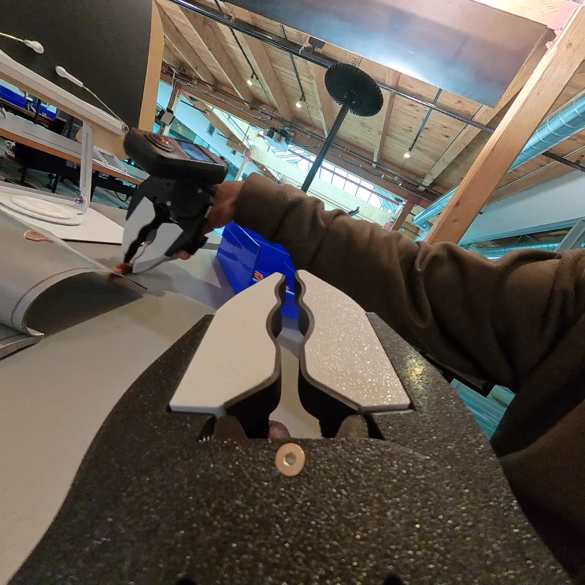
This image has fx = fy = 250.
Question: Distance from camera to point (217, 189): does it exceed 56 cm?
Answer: no

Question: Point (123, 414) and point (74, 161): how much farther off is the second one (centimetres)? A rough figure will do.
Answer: approx. 130 cm

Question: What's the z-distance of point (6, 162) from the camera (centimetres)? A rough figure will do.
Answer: approx. 292 cm

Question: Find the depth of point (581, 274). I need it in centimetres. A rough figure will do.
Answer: approx. 26 cm

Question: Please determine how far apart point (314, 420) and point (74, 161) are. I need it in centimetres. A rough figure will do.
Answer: approx. 188 cm

